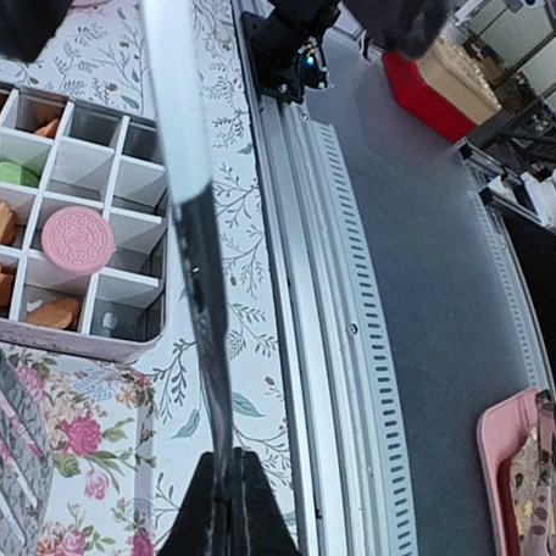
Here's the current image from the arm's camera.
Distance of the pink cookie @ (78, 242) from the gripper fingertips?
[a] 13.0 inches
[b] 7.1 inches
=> b
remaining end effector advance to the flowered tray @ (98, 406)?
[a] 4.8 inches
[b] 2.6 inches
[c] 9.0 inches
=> a
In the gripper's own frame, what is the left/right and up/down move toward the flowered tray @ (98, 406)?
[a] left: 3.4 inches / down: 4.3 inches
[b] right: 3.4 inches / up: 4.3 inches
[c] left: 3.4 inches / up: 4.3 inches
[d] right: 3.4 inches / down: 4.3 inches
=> a
